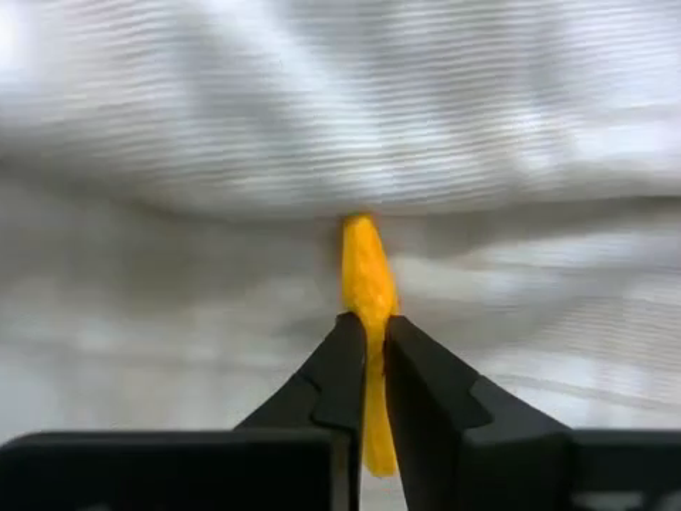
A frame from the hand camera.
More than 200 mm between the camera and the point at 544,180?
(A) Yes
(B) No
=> B
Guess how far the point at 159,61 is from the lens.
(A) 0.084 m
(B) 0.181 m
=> A
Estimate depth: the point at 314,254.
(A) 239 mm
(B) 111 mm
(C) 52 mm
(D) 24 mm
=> B
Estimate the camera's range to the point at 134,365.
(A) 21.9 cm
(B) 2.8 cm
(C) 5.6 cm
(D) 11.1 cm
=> D
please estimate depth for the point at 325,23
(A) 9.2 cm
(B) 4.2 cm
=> A
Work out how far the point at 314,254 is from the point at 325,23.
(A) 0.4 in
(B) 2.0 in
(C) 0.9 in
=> B
